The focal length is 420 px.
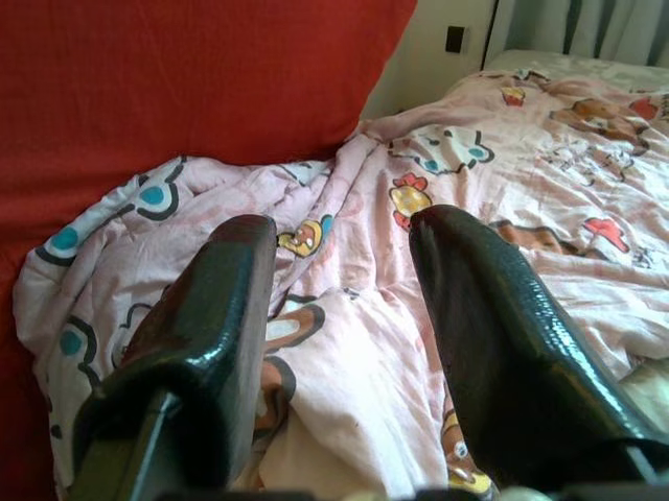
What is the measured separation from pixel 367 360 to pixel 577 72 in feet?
3.716

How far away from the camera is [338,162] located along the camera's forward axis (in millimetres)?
671

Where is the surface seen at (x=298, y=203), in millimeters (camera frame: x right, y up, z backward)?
(-41, 56, -538)

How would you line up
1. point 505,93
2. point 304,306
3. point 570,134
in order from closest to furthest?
1. point 304,306
2. point 570,134
3. point 505,93

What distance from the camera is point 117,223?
442 millimetres

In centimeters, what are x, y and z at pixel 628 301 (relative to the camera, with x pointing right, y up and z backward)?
(32.6, -6.0, -44.8)

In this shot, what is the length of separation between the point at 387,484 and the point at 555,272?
14.15 inches

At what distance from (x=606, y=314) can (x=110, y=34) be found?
539mm

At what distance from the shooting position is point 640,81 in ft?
3.404

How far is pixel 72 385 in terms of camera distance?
417 millimetres

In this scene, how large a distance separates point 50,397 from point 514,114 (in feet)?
3.038

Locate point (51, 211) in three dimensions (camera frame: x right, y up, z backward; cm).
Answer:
(-27.9, 3.5, -41.7)

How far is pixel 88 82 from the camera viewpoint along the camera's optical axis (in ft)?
1.178

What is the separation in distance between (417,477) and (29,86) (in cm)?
41.4

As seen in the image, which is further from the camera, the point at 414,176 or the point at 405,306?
the point at 414,176

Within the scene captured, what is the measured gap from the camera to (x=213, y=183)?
52.5 centimetres

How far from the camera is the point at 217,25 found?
41.2cm

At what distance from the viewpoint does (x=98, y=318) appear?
1.365ft

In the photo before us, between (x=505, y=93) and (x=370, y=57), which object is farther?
(x=505, y=93)

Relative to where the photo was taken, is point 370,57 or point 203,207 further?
point 370,57

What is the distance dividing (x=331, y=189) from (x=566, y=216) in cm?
34.6

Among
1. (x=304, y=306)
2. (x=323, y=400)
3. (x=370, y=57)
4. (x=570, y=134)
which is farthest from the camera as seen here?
(x=570, y=134)

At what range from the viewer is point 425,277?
9.6 centimetres
